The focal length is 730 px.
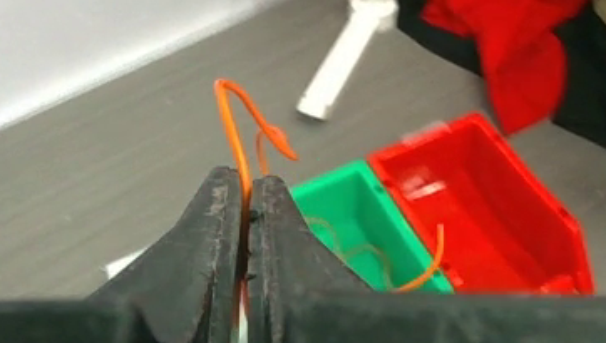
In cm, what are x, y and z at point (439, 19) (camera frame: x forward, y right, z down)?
(84.3, 15.8, -17.8)

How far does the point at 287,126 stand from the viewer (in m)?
0.78

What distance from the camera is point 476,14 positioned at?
80.6 cm

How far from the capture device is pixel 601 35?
78.4cm

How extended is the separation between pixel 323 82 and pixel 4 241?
36.8cm

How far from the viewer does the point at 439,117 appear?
30.63 inches

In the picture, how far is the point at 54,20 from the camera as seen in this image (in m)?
0.75

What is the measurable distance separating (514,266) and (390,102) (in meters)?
0.22

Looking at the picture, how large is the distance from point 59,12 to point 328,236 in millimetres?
371

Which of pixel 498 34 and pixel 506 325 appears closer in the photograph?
pixel 506 325

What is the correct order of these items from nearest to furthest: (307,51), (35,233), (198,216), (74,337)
1. (74,337)
2. (198,216)
3. (35,233)
4. (307,51)

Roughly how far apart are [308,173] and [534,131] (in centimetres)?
23.8

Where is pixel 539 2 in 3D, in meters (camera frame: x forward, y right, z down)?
(0.788, 0.256, -0.184)

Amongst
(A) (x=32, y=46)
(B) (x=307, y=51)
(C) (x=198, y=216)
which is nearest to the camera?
(C) (x=198, y=216)

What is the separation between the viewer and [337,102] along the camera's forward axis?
796 mm

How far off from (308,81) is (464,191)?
0.21 metres

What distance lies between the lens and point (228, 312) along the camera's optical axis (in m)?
0.09

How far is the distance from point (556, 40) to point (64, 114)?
0.55m

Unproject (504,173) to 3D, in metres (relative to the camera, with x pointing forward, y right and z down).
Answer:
(0.662, 0.179, 0.000)

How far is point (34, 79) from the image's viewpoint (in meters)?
0.79

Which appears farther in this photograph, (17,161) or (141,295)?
(17,161)

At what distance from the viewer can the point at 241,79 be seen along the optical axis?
0.82 meters

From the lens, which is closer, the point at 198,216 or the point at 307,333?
the point at 307,333
